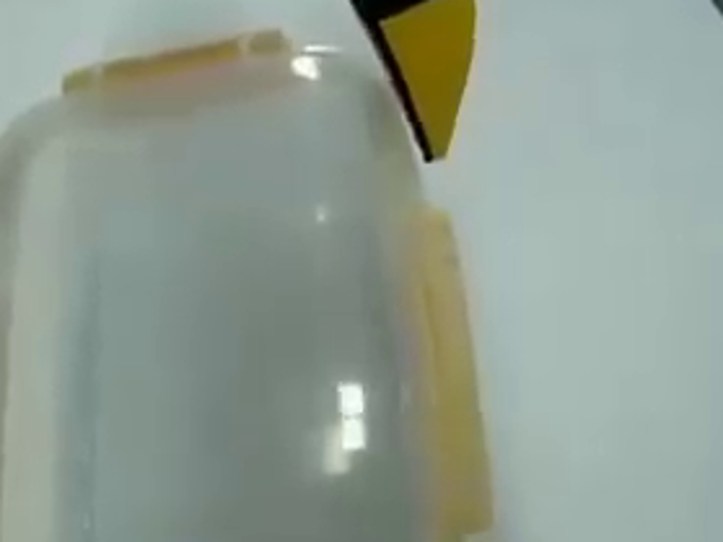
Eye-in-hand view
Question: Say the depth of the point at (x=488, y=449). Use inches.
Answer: 6.4 inches

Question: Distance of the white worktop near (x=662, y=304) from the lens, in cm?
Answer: 18.2 centimeters

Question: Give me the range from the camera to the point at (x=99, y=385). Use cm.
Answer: 15.1 centimeters

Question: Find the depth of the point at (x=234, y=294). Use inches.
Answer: 6.4 inches

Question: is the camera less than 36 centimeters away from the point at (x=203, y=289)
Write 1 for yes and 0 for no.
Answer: 1

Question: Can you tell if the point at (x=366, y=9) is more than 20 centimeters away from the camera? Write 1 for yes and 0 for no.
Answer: 0

